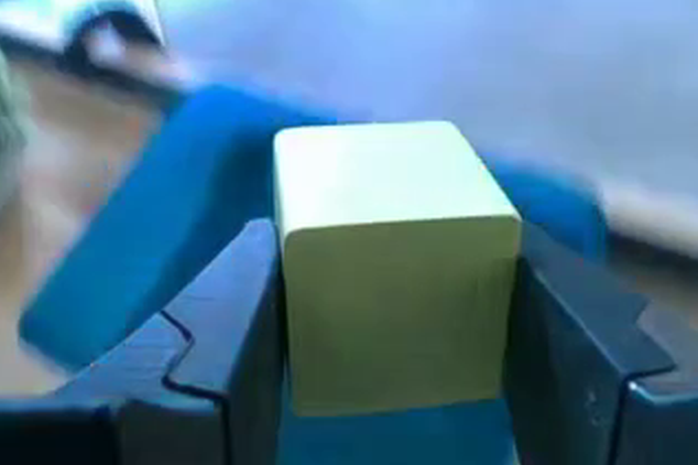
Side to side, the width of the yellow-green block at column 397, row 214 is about 3 centimeters.
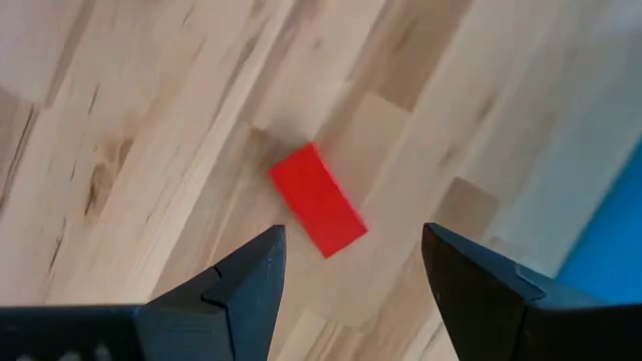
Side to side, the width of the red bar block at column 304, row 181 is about 3 centimeters.
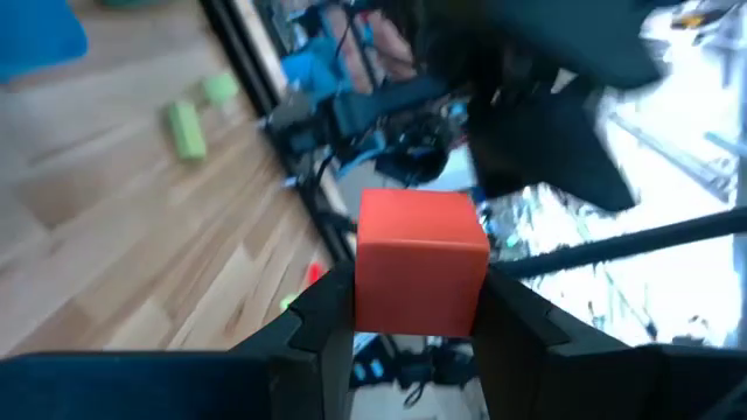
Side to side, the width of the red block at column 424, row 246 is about 3 centimeters.
